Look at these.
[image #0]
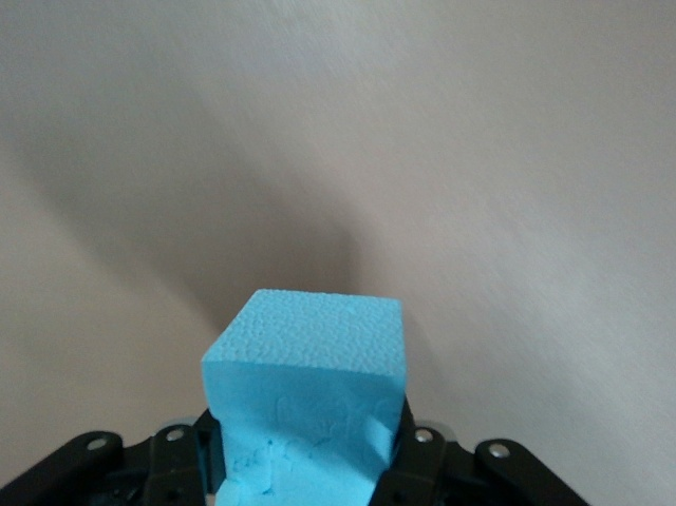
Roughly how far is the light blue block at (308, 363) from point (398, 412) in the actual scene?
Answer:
0.029 m
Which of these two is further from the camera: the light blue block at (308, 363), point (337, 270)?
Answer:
point (337, 270)
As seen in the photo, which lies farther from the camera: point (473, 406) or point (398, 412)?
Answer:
point (473, 406)
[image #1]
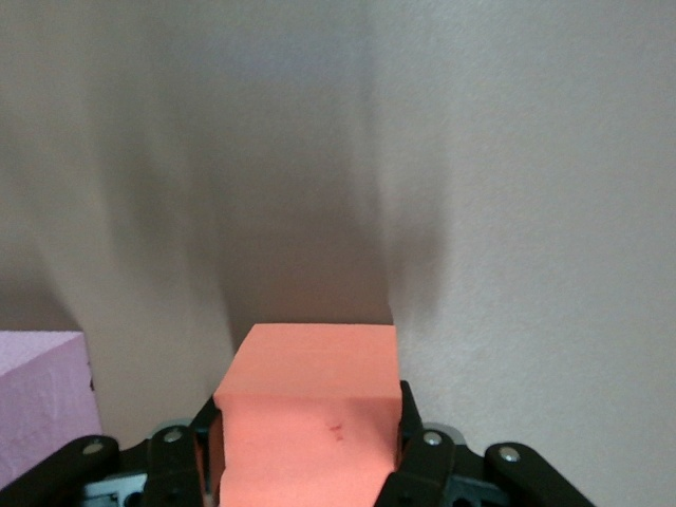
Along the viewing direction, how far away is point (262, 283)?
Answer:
0.180 m
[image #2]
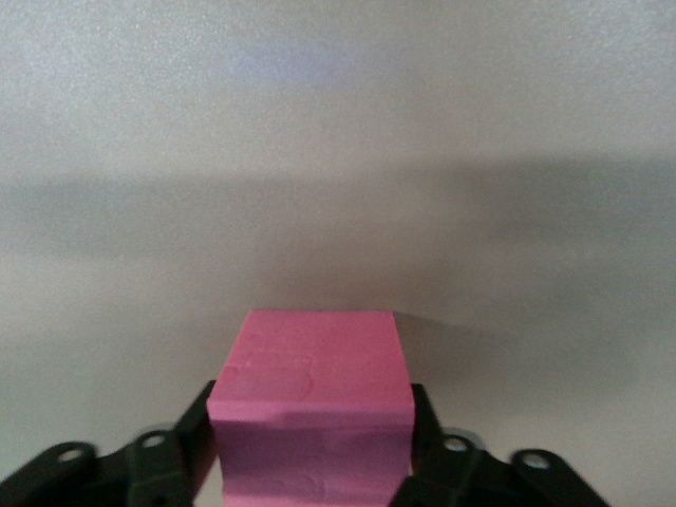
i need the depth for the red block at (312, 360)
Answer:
0.132 m
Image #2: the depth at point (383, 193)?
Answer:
0.150 m
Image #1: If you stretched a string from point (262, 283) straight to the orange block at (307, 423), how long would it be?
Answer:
0.073 m
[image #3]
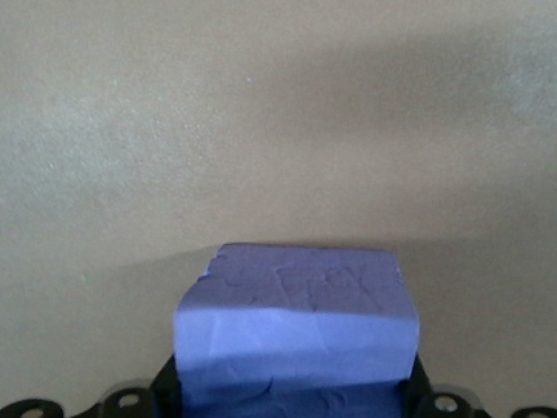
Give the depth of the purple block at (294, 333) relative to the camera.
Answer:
0.125 m
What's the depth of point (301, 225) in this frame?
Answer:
0.177 m
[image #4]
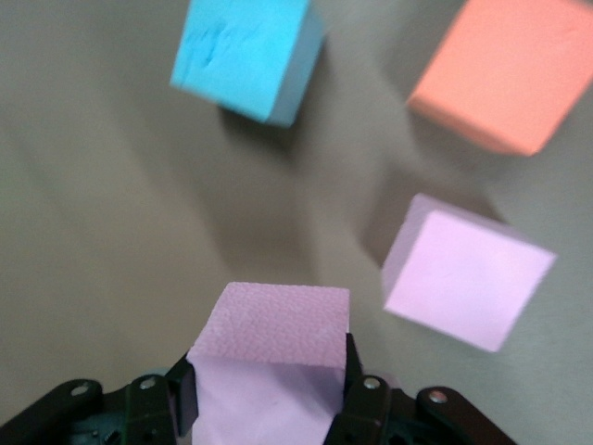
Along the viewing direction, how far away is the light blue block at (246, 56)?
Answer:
0.182 m
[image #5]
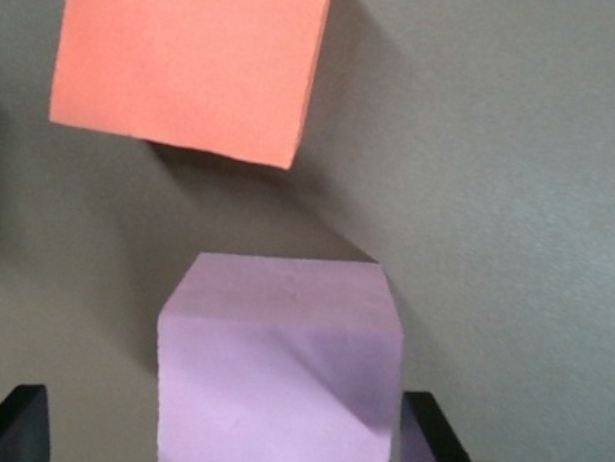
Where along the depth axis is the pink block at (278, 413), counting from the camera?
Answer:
0.159 m
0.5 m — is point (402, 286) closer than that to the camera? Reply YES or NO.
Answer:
YES
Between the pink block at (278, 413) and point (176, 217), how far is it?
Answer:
0.082 m
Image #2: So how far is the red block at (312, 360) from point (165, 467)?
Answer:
0.051 m
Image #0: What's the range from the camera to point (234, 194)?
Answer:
0.198 m
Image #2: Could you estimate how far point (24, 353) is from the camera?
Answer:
0.177 m
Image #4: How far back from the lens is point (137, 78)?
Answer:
0.258 m
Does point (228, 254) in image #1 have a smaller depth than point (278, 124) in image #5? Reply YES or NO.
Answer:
NO
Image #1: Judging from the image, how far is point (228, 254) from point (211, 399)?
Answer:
0.065 m
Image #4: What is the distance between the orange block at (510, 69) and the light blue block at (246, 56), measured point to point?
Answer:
0.124 m
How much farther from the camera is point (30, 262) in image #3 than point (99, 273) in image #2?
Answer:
0.025 m
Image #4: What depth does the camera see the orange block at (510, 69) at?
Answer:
0.158 m
